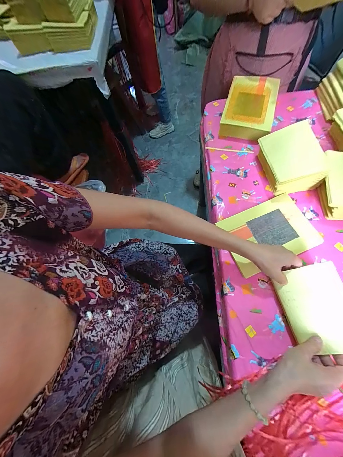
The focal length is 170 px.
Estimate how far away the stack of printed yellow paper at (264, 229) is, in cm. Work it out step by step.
Edges: (231, 254), (307, 219)
Actual span ~ 22.6 cm
Apparent span = sqrt((307 - 231)**2 + (254 - 219)**2) = 84 px
Depth = focal length * actual span / apparent span = 170 * 22.6 / 84 = 45.7 cm
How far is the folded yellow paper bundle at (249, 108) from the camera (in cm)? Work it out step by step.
Edges: (255, 76), (243, 139)
Actual span ~ 21.8 cm
Apparent span = sqrt((255 - 243)**2 + (139 - 76)**2) = 64 px
Depth = focal length * actual span / apparent span = 170 * 21.8 / 64 = 57.9 cm
